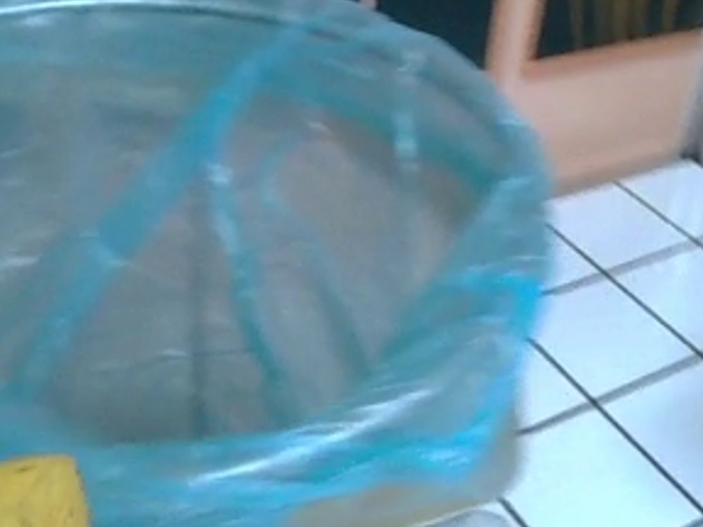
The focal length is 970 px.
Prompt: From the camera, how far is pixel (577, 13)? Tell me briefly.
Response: Somewhere near 763 millimeters.

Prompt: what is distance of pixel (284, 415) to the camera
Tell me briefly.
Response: 486 millimeters.

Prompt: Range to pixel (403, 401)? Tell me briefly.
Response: 221 millimeters, roughly.

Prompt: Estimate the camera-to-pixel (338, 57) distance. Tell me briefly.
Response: Somewhere near 382 millimeters.

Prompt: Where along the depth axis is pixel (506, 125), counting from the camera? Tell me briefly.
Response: 324 millimeters, roughly.

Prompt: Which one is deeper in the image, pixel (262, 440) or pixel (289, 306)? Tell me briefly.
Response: Pixel (289, 306).

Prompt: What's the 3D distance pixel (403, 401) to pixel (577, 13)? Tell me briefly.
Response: approx 615 millimeters

